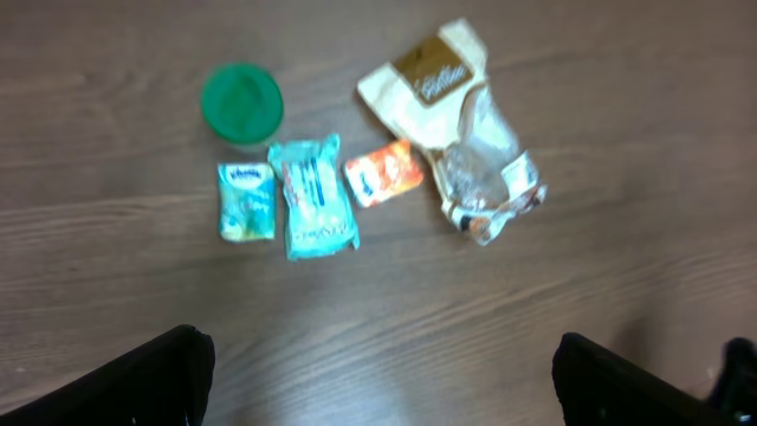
[request] If the camera image were flipped horizontally, on which side of the green wipes pack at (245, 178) would the small orange packet at (382, 173) appear, left or right? Answer in JSON.
[reply] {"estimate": "left"}
[request] Which of the small orange packet at (382, 173) or the green wipes pack does not have the other one to its left, from the camera's view? Answer in JSON.
[reply] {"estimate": "the green wipes pack"}
